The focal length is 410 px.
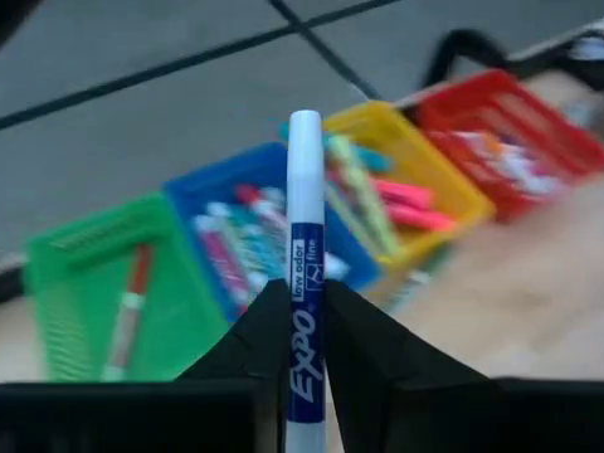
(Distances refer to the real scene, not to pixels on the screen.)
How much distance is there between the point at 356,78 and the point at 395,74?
0.607 feet

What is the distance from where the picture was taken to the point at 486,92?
0.46m

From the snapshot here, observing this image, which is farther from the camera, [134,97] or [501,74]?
[134,97]

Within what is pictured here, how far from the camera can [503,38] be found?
2122 mm

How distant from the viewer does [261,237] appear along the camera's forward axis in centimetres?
35.5

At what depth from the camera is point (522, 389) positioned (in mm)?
37

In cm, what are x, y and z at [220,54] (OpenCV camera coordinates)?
(-38.7, -81.6, 191.5)

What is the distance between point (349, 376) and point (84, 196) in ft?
5.09

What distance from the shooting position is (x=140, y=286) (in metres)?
0.33

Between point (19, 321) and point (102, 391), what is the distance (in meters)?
0.36

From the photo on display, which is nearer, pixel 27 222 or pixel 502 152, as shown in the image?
pixel 502 152

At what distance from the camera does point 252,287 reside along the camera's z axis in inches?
12.88

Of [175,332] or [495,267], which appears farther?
[495,267]

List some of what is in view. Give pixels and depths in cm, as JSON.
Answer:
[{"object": "red-capped marker", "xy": [127, 312], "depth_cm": 31.7}]

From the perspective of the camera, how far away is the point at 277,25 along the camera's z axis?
2.07 meters

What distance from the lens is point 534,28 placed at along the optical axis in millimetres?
2185

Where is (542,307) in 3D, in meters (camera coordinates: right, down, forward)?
(0.205, 0.070, 0.363)

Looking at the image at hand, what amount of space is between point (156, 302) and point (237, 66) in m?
1.75
